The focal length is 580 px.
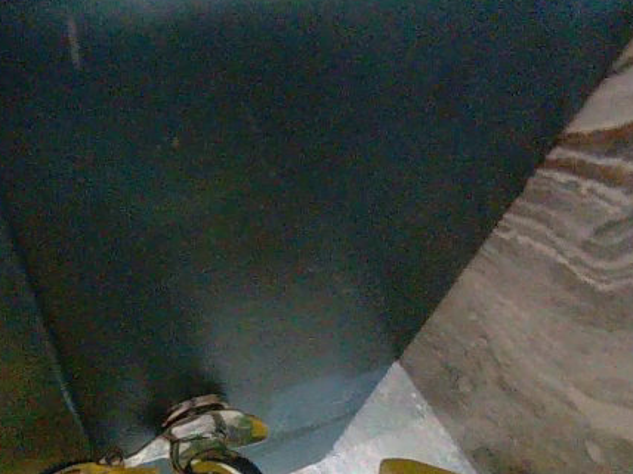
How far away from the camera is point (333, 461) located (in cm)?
16.3

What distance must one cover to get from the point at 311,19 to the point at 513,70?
0.02 metres

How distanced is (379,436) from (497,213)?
0.239 ft

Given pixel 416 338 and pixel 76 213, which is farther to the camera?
pixel 416 338

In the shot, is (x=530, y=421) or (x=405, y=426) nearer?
(x=530, y=421)

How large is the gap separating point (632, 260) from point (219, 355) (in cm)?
5.2

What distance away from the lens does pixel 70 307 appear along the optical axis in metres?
0.06

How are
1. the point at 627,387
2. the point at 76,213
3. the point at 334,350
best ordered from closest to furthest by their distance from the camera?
the point at 76,213
the point at 627,387
the point at 334,350

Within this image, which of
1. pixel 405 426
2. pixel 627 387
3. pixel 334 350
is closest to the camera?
pixel 627 387

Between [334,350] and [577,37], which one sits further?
[334,350]

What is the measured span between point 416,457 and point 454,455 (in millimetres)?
15

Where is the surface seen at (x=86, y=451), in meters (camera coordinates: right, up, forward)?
(-0.035, -0.033, 0.083)

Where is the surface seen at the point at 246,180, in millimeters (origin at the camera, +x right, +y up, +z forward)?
(-7, 5, 55)

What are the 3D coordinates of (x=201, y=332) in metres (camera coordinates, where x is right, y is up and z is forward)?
(-0.015, -0.012, 0.073)

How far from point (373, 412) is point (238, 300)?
73 millimetres

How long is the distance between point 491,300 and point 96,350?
0.184 feet

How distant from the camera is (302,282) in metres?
0.07

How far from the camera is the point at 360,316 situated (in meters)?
0.09

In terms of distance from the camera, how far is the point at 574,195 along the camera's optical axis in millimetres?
70

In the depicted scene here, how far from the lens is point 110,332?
0.06 meters

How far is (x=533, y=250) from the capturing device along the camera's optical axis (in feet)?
0.26

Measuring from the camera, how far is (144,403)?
0.263ft

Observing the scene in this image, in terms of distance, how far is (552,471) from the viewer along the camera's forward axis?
0.08 metres
